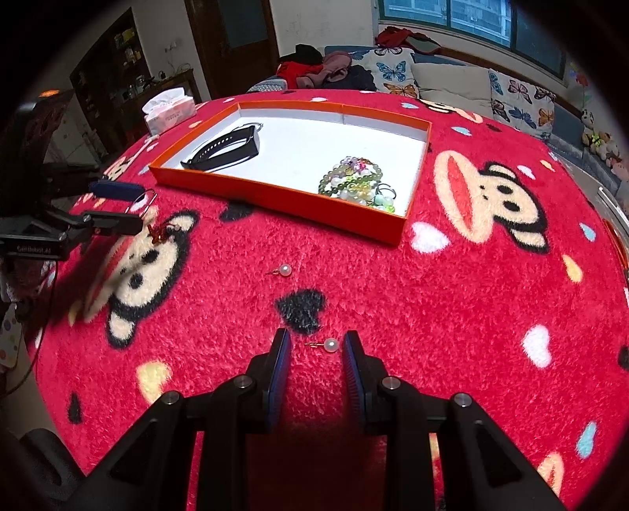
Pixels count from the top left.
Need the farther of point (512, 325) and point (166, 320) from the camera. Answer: Point (166, 320).
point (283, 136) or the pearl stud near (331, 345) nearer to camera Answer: The pearl stud near (331, 345).
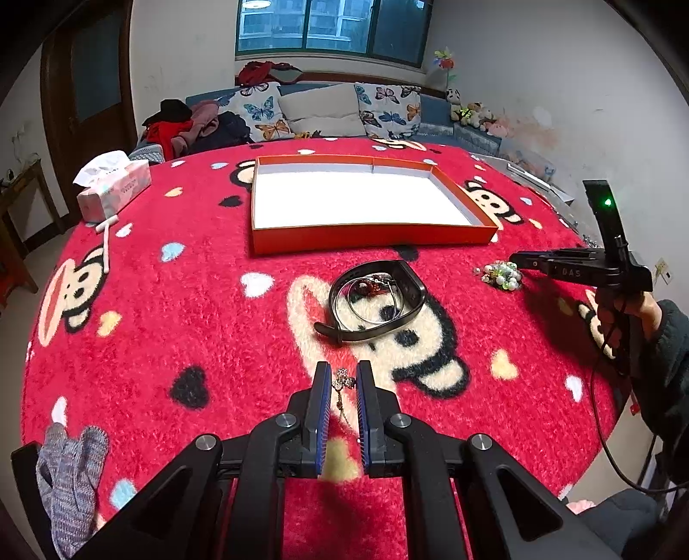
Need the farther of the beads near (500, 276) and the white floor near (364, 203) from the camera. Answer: The white floor.
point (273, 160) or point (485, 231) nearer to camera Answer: Point (485, 231).
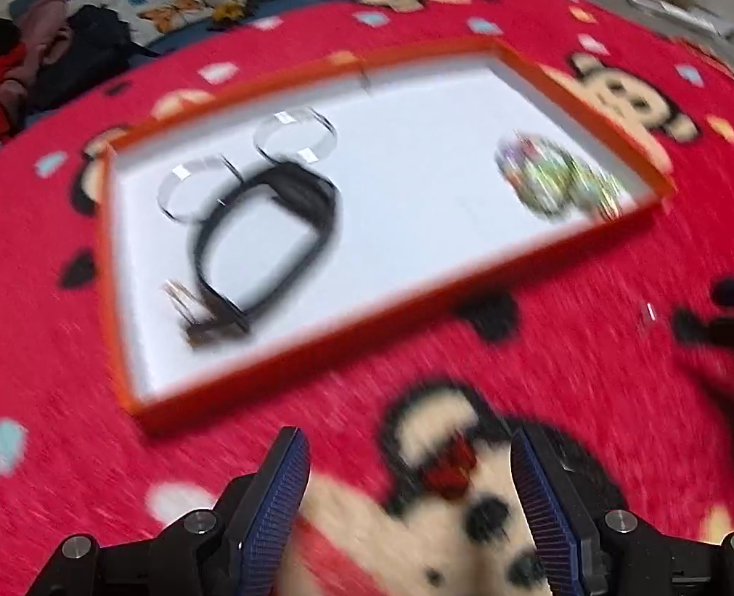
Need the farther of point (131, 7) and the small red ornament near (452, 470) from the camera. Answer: Point (131, 7).
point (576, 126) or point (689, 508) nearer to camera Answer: Point (689, 508).
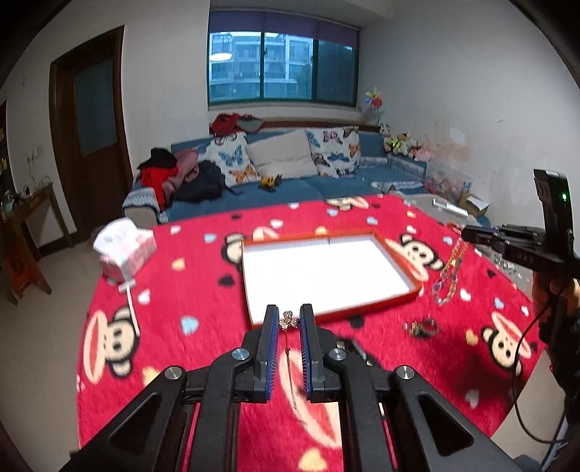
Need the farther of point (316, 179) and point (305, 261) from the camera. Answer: Point (316, 179).
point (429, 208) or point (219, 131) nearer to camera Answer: Point (429, 208).
